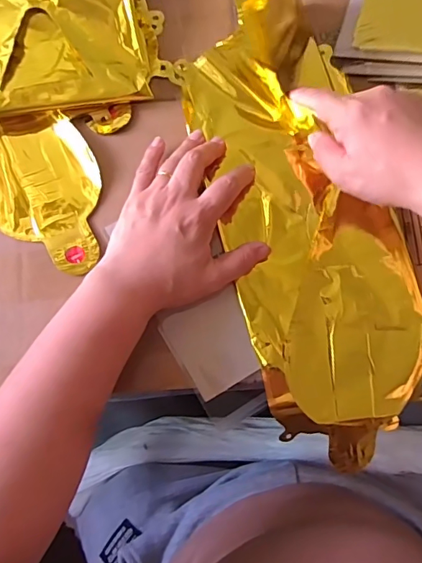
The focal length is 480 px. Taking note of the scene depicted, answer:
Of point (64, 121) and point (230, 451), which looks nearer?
point (64, 121)

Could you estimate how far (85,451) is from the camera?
1.047 feet

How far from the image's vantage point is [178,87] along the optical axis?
1.393 feet

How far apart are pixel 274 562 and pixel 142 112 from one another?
0.39m

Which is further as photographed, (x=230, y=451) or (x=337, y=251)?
(x=230, y=451)

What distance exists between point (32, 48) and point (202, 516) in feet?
1.50

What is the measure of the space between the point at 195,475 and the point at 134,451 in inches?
2.86

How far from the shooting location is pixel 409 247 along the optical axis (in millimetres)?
396

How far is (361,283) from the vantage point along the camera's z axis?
0.38 meters

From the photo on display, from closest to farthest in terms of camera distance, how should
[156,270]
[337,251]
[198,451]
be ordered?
[156,270] < [337,251] < [198,451]

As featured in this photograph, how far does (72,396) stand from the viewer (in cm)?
30.8

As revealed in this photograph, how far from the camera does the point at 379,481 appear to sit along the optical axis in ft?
1.63

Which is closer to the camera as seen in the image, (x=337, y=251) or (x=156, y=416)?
(x=337, y=251)

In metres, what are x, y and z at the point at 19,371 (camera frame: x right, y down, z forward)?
(-0.127, 0.060, 0.320)

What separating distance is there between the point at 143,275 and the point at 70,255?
0.09m

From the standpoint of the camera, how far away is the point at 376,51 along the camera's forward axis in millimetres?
415

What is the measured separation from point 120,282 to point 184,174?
100mm

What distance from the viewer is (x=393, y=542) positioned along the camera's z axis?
0.40m

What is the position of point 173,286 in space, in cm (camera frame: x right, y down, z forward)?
(-2.8, 0.4, 35.3)

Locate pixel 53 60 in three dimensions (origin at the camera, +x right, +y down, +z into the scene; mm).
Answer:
(-136, -191, 415)

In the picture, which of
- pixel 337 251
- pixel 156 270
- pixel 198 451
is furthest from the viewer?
pixel 198 451

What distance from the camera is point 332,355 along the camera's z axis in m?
0.38

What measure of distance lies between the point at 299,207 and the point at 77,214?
0.19 metres
